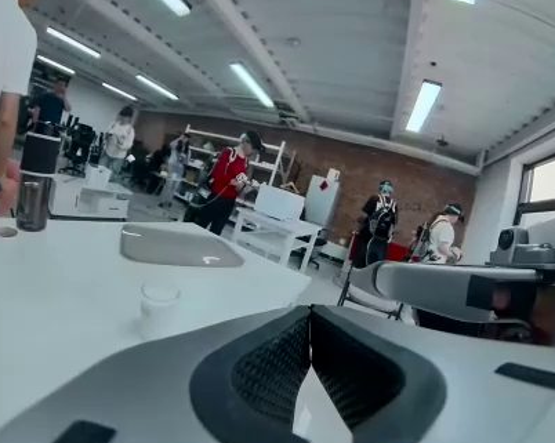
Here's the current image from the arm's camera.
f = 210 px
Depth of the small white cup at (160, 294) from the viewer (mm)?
278 mm
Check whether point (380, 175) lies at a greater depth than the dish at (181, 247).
yes
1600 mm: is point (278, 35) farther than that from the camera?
yes
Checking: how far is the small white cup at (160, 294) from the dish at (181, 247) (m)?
0.405 m
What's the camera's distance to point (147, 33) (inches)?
98.6 in
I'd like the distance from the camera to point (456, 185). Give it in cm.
316.5 cm
